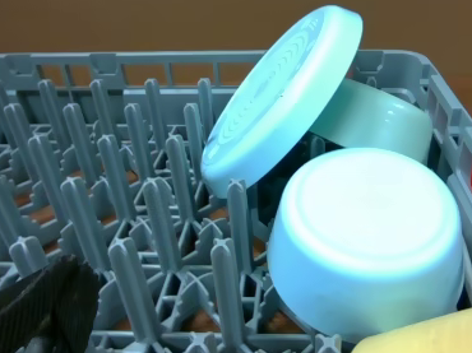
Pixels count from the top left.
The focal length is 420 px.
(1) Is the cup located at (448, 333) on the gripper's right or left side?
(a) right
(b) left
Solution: a
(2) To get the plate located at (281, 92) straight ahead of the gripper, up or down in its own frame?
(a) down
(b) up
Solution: a
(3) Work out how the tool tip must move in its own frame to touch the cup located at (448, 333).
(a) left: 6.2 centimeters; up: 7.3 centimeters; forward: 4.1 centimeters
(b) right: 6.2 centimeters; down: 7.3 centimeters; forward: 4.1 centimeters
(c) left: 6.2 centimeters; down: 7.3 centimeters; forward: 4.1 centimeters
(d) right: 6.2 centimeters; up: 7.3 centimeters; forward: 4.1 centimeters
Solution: b
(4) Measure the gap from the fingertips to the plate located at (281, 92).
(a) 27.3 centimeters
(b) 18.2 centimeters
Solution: b
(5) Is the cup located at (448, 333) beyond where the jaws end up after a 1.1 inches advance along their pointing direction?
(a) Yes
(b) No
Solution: a
